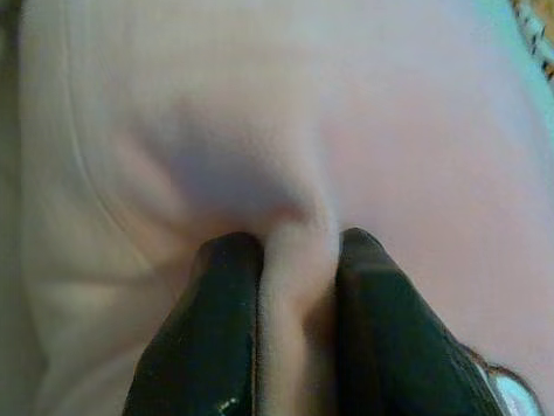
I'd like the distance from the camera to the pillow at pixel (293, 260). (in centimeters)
8.0 cm or so.

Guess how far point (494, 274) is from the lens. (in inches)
I'd estimate 4.8 in.

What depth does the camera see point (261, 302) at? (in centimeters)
Close to 7.5 cm.

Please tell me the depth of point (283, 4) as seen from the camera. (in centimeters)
Looks like 10.9 cm.

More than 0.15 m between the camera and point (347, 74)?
no

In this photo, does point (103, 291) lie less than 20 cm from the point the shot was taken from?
yes

